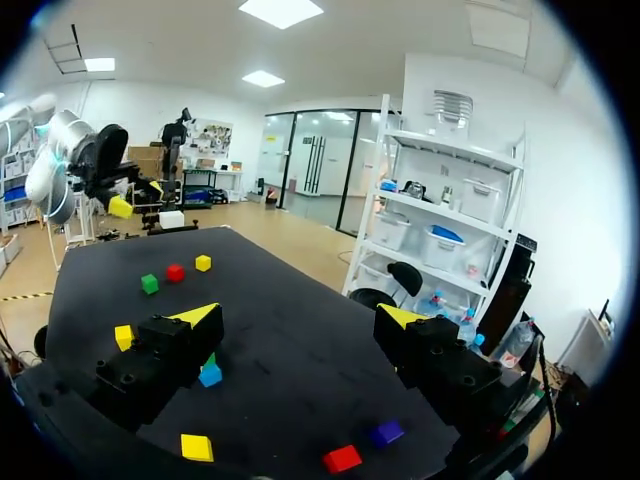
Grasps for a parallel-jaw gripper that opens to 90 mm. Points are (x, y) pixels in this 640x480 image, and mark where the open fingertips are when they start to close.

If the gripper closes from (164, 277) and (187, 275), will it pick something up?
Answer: Yes

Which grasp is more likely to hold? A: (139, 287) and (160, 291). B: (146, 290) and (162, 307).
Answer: A

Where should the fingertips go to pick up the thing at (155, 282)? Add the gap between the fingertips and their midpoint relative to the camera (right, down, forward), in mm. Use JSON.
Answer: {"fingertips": [[138, 293], [163, 284]], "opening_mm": 70, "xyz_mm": [-338, 125, 364]}

